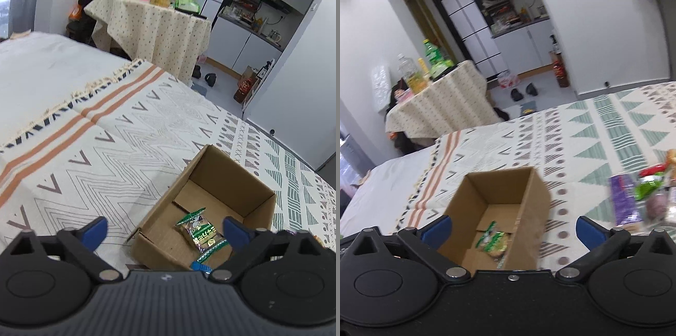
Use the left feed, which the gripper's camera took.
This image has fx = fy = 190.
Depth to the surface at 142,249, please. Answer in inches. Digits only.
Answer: 8.1
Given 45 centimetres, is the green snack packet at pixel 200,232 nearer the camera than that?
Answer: yes
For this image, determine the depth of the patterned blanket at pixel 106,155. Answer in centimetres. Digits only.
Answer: 36.8
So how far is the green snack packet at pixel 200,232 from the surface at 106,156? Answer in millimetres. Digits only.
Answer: 225
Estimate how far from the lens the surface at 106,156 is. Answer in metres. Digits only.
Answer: 0.365
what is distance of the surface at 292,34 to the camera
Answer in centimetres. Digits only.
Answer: 183.6
